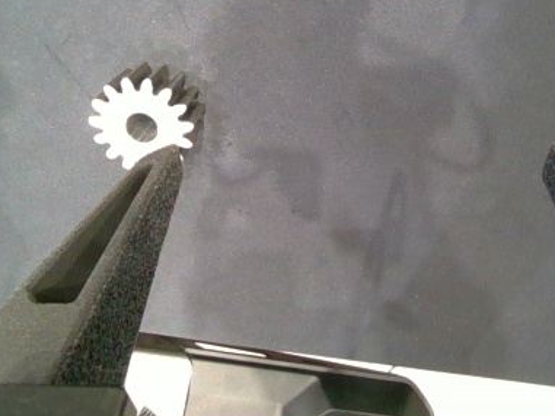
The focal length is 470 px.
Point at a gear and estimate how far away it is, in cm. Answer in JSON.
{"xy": [133, 102], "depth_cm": 22.4}
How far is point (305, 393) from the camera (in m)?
0.420
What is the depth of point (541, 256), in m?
0.312
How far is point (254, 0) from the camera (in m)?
0.234
